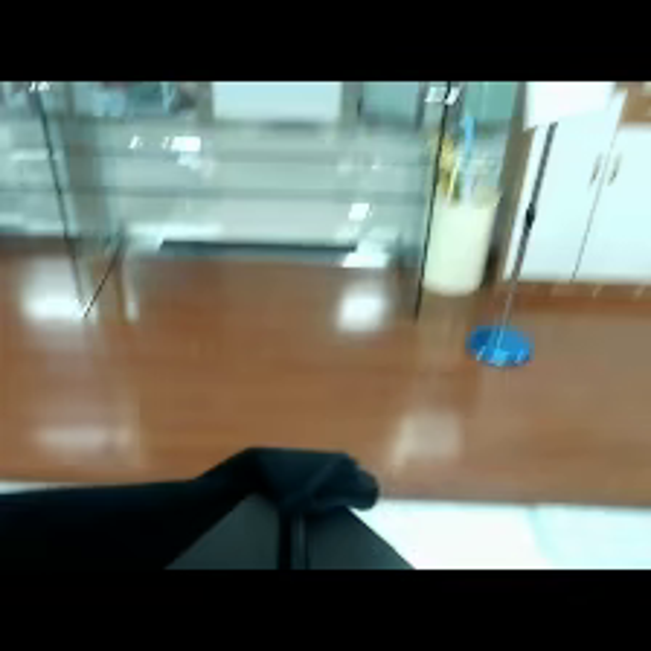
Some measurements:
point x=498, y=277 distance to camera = 1.35 metres.
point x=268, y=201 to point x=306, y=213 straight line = 0.08 metres.
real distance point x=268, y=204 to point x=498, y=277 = 0.49 metres.
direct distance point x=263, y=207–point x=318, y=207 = 0.11 metres.
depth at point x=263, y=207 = 1.37 metres.
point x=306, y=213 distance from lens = 1.38 metres.
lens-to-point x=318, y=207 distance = 1.37 metres.
